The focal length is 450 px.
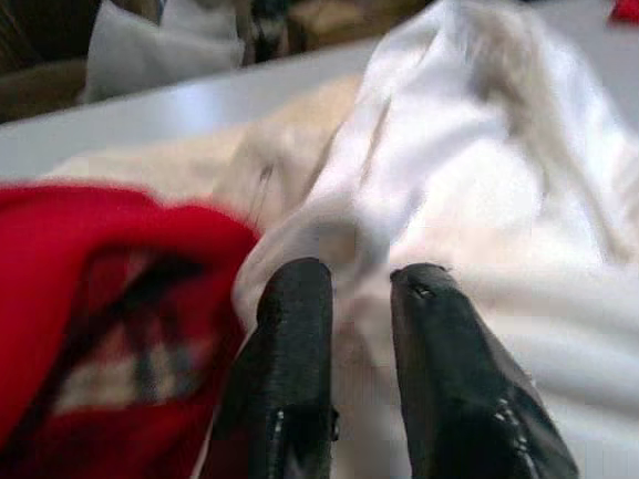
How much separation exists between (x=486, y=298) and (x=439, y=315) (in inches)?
1.69

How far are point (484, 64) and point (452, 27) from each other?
0.028 m

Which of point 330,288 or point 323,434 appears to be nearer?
point 323,434

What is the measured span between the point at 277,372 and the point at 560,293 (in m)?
0.076

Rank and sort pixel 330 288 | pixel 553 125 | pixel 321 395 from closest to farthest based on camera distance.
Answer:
pixel 321 395 → pixel 330 288 → pixel 553 125

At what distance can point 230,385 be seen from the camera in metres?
0.064

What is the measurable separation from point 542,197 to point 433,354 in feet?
0.424

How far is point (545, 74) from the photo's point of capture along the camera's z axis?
0.205m

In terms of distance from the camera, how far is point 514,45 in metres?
0.217

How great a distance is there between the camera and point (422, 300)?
78 millimetres

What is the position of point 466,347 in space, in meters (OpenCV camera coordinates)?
(0.022, 0.016, 0.066)

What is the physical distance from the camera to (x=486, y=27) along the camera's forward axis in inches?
8.94

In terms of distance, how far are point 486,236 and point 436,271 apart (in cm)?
5.8

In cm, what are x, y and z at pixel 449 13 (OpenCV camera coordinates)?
(6.8, -11.8, 23.7)

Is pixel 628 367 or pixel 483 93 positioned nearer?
pixel 628 367

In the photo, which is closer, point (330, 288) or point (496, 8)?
point (330, 288)

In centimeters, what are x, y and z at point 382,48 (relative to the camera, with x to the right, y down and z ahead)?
(3.4, -10.4, 24.7)

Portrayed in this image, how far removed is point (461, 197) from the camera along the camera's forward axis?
0.520ft

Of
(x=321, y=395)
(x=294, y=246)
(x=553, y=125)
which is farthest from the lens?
(x=553, y=125)

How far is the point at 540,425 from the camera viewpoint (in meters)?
0.060

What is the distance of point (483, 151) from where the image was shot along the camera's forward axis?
0.612 feet

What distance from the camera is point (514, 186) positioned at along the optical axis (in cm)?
17.1

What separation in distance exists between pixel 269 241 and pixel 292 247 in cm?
1.1
